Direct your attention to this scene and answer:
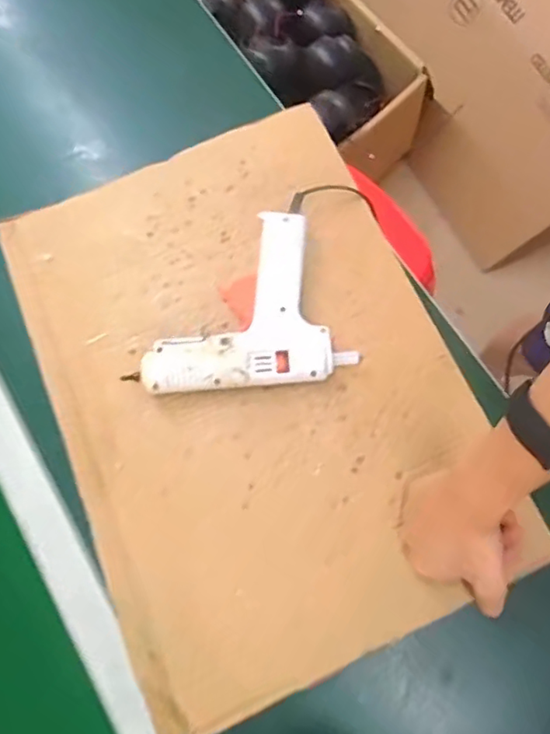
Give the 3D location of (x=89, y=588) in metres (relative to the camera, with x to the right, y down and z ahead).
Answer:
(-0.165, 0.195, 0.527)

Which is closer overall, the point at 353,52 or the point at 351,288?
the point at 351,288

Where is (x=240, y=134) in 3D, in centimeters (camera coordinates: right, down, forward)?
(-3.7, -25.0, 59.8)

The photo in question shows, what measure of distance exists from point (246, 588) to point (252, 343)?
0.686ft

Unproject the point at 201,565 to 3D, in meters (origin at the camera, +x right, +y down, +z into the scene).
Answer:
(-0.064, 0.170, 0.511)

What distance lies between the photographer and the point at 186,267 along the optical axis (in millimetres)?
572

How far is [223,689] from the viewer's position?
474mm

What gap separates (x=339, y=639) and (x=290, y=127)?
48.9cm

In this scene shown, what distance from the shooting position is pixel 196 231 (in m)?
0.581

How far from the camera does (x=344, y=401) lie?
53.5 cm

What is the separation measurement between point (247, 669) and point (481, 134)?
1.174m

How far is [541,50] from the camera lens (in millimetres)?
1131

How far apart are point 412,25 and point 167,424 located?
1.203m

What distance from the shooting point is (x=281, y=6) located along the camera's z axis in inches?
44.58

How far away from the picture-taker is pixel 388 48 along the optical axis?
1.168 m

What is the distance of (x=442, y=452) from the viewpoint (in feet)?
1.724

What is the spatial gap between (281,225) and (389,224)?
0.399 metres

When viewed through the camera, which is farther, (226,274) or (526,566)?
(226,274)

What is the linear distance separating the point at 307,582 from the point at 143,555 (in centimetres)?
14.3

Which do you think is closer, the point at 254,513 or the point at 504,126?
the point at 254,513

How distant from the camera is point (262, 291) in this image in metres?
0.526
